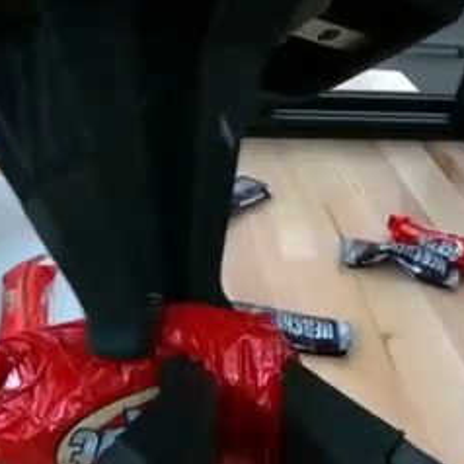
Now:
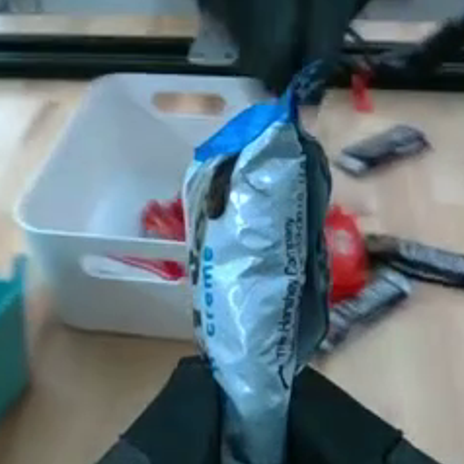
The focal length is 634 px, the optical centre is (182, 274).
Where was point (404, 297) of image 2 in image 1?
hidden
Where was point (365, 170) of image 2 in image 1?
hidden
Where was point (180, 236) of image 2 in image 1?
[6, 324]
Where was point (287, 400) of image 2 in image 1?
on the gripper
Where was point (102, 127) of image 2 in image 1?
out of view
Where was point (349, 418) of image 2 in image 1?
on the gripper
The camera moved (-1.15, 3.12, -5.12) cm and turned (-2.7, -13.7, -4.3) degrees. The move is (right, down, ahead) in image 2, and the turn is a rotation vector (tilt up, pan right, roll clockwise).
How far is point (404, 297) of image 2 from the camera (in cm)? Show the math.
Match in image 1: hidden, so can't triangulate
Depth ≈ 39.3 cm
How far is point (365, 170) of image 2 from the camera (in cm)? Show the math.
Match in image 1: hidden, so can't triangulate
Depth ≈ 50.9 cm
